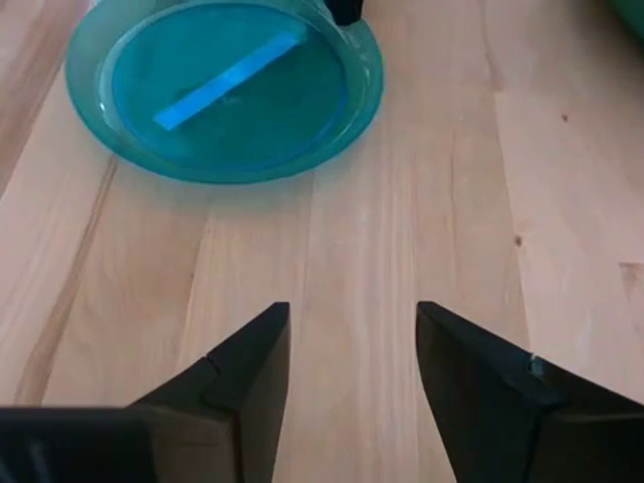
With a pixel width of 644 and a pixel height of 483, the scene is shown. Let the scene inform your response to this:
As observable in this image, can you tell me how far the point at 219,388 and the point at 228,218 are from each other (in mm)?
136

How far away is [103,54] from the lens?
22.9 centimetres

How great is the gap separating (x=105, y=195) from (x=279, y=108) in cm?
9.3

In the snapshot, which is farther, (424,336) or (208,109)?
(208,109)

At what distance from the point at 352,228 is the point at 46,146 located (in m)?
0.15

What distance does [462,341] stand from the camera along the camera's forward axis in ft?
0.27

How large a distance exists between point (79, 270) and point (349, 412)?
0.12 meters

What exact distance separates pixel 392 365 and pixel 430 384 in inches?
2.95

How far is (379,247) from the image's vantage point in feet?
0.63

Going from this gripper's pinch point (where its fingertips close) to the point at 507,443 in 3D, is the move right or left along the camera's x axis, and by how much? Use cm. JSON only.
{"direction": "right", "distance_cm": 2.1}

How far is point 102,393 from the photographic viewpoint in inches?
6.13

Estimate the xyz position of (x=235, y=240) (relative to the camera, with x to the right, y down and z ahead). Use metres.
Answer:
(-0.038, 0.000, 0.187)

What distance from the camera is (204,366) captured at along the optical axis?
0.227 feet

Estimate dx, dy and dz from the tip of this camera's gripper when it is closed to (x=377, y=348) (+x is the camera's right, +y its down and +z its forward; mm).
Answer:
(15, 22, 62)

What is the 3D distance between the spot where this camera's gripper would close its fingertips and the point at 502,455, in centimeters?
4.9

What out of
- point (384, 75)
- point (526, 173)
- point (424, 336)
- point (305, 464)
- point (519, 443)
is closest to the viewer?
point (519, 443)

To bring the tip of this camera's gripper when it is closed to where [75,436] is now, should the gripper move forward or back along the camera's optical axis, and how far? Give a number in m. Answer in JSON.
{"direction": "back", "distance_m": 0.075}

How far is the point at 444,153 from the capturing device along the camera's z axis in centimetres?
21.6

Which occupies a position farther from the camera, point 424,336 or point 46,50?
point 46,50

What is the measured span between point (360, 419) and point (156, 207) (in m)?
0.12

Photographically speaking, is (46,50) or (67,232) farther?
(46,50)

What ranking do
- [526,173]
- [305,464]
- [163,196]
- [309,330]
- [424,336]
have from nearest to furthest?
[424,336] → [305,464] → [309,330] → [163,196] → [526,173]

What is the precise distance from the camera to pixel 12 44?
0.23m

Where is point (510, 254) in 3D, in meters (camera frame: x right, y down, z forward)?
(0.084, 0.006, 0.194)

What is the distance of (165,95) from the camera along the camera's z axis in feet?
0.71

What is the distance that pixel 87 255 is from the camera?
17.9cm

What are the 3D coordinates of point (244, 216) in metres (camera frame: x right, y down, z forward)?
(-0.035, -0.011, 0.193)
